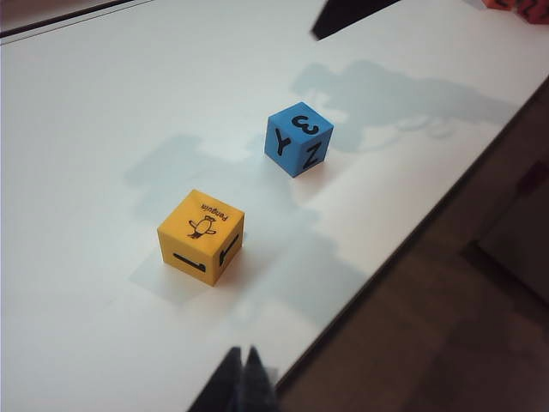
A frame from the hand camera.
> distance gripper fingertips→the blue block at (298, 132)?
323 mm
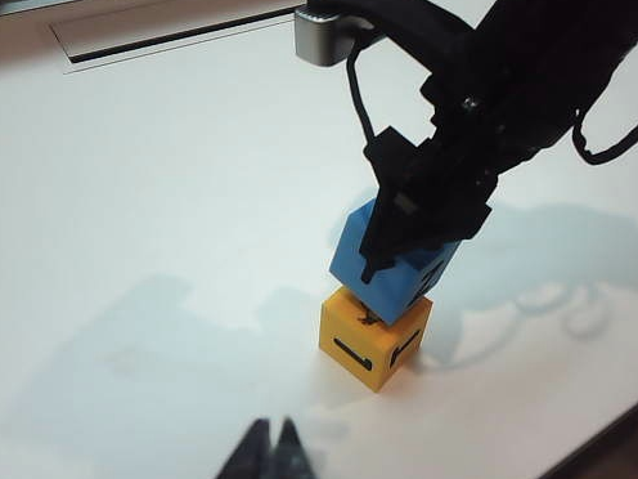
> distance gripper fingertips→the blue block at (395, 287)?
226 mm
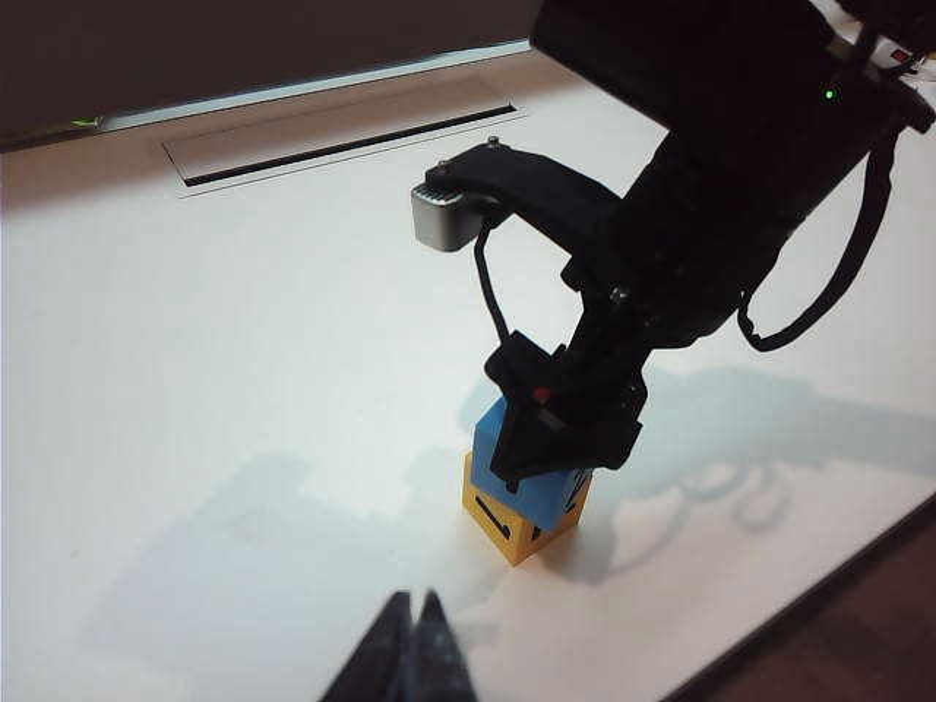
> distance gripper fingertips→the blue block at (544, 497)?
236 mm
